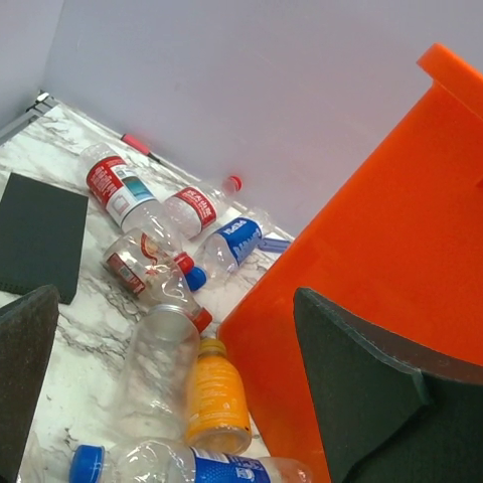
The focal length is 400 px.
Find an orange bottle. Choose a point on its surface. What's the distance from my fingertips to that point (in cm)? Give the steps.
Where the fingertips would meet: at (175, 296), depth ≈ 14.9 cm
Orange bottle: at (220, 422), depth ≈ 36.4 cm
Ahead = object depth - fingertip depth = 36.4 - 14.9 = 21.5 cm
Right of the fingertips ≈ 3.2 cm
Down from the fingertips ≈ 14.4 cm
Distance = √(ahead² + right² + down²) = √(21.5² + 3.2² + 14.4²) = 26.1 cm
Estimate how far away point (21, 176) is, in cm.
48.9
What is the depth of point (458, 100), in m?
0.273
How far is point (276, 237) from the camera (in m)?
0.756
